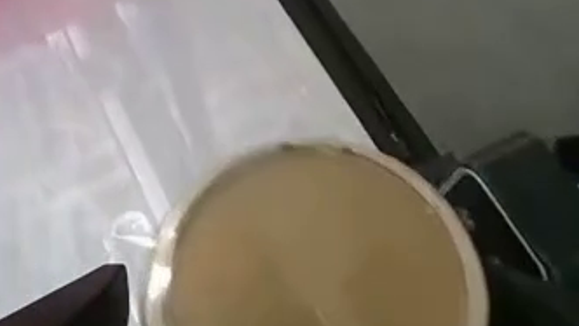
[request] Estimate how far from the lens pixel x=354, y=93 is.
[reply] The depth is 24.1 cm.
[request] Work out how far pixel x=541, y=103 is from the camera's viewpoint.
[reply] Roughly 115.8 cm from the viewpoint.
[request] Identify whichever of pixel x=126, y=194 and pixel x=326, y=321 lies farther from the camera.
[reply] Looks like pixel x=126, y=194.
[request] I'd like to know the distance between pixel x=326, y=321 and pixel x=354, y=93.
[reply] ~15.7 cm
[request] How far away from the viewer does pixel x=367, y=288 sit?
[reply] That's 9.9 cm.
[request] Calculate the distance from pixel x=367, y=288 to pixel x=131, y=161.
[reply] Somewhere around 15.4 cm.
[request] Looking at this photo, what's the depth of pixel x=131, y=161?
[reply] Depth: 22.9 cm.
